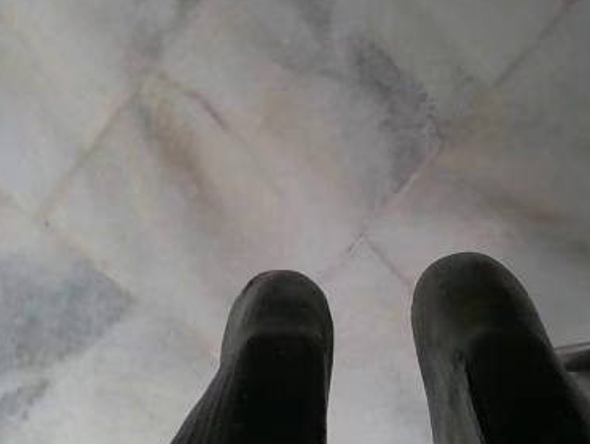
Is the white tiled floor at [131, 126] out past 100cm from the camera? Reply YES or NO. NO
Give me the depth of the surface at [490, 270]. about 9.2cm
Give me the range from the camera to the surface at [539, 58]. about 62.7cm
